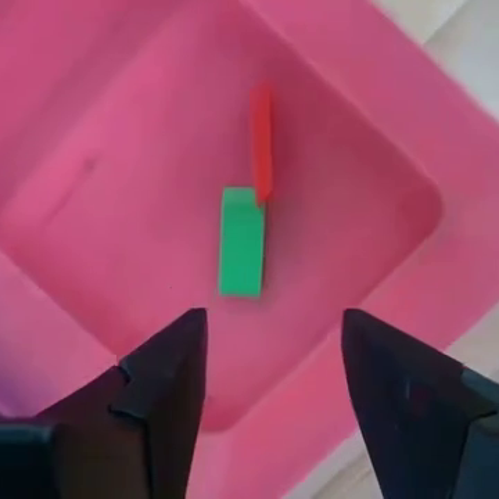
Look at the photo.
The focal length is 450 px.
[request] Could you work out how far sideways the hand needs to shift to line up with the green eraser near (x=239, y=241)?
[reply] 1.2 cm left
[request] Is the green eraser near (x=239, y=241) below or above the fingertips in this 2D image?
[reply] above
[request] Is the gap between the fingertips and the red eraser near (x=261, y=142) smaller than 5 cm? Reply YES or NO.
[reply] NO
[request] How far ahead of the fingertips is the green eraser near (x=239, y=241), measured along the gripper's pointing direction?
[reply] approx. 10.2 cm
